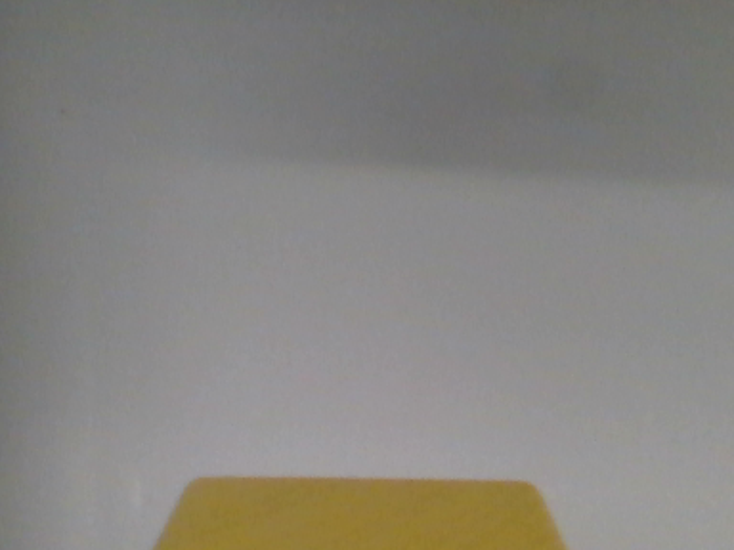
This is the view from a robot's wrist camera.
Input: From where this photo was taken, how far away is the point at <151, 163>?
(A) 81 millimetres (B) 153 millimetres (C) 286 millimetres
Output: C
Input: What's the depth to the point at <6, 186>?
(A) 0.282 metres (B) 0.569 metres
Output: A
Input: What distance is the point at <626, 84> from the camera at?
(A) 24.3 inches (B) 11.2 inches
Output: B
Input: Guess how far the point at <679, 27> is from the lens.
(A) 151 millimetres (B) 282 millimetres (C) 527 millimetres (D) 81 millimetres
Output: B
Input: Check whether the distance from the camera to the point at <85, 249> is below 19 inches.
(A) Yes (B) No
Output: A
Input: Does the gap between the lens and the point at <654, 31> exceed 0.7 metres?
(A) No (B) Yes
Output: A
